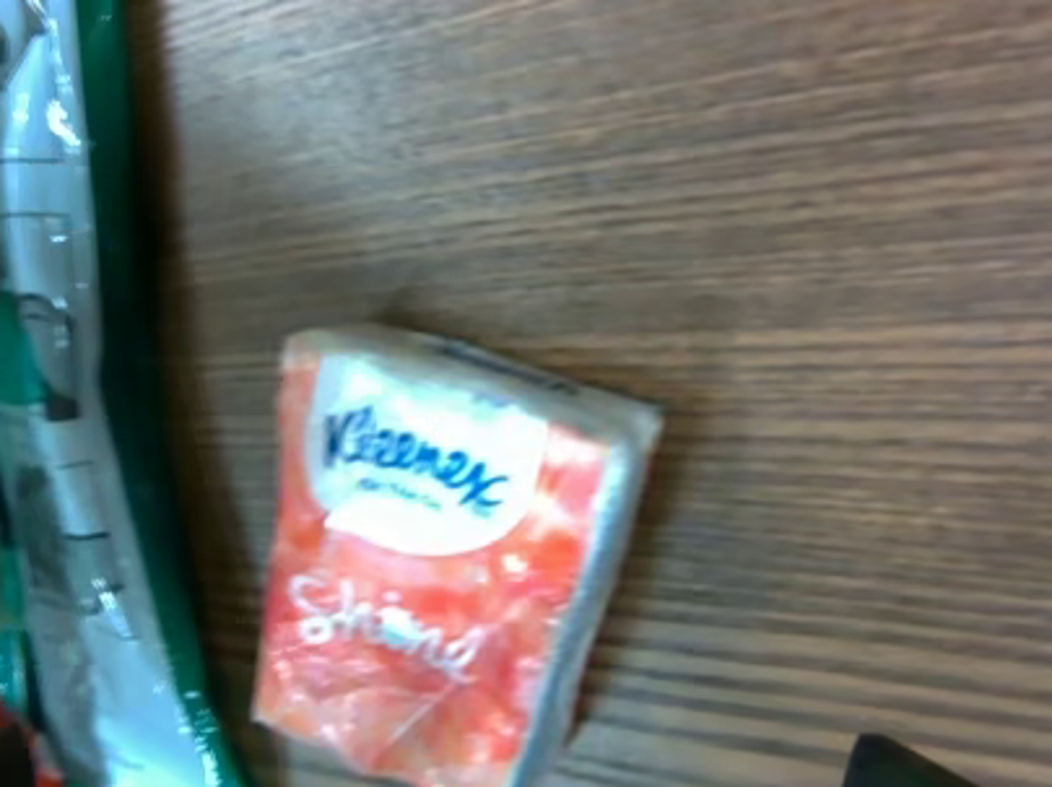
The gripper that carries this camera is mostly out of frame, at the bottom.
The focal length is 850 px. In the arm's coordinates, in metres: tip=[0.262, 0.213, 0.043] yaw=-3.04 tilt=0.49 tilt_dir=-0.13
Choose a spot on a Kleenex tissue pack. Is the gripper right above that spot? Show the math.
Kleenex tissue pack: at (445, 603)
Going straight down, the gripper lands at: (533, 652)
Error right in the image ≈ -0.015 m
Error up in the image ≈ 0.005 m
Image right, in the arm's axes = (cos(yaw), sin(yaw)) = (cos(-3.04), sin(-3.04)) = (-0.995, -0.101)
Image up, in the arm's axes = (-sin(yaw), cos(yaw)) = (0.101, -0.995)
Move = error right × image right + error up × image up = -0.015 × (-0.995, -0.101) + 0.005 × (0.101, -0.995) = (0.015, -0.003) m
New position = tip + move = (0.262, 0.213) + (0.015, -0.003) = (0.277, 0.210) m
Distance to move = √(0.015² + (-0.003)²) = 0.015 m
Lined up (within 0.02 m)? 0.015 < 0.02, so yes
